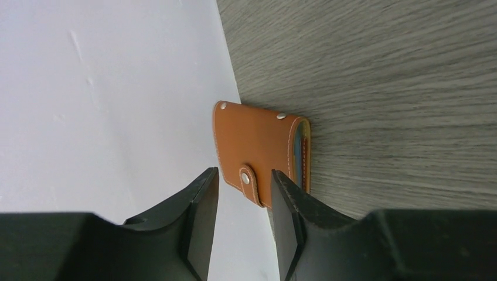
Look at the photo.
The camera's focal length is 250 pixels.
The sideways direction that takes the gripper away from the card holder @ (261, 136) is left.
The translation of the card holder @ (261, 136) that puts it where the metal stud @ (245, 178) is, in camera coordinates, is 1 cm left, 4 cm down and 3 cm forward.
